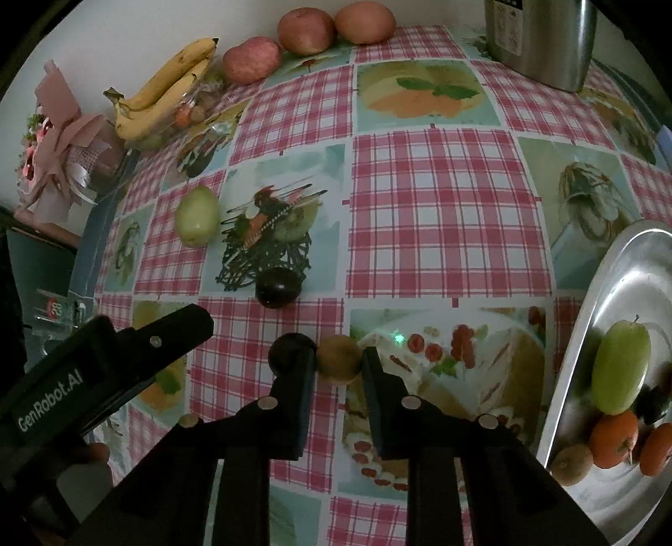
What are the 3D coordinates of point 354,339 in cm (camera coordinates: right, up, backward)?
(1.1, -2.8, -14.1)

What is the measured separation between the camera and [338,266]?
0.504 ft

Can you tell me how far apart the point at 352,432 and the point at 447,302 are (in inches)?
3.51

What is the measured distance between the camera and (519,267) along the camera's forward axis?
11.8 centimetres

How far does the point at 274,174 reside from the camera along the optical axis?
19.0cm

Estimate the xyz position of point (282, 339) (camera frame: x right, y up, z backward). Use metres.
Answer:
(-0.028, -0.027, -0.133)

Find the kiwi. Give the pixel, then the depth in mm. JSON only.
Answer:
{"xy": [339, 364], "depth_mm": 121}

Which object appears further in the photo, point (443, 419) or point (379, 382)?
point (379, 382)

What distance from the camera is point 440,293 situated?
131mm

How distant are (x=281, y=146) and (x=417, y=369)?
0.655 ft

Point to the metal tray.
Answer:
(589,318)

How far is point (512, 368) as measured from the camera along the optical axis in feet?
0.356

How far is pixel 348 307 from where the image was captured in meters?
0.146

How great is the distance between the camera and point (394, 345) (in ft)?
0.437

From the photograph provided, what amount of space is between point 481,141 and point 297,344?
0.593 ft

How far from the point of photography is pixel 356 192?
0.526ft

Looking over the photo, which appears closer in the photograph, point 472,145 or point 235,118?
point 472,145

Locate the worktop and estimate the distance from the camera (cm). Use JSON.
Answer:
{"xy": [441, 218], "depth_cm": 13.9}

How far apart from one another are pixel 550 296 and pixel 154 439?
340mm

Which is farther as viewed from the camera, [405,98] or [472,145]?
[405,98]
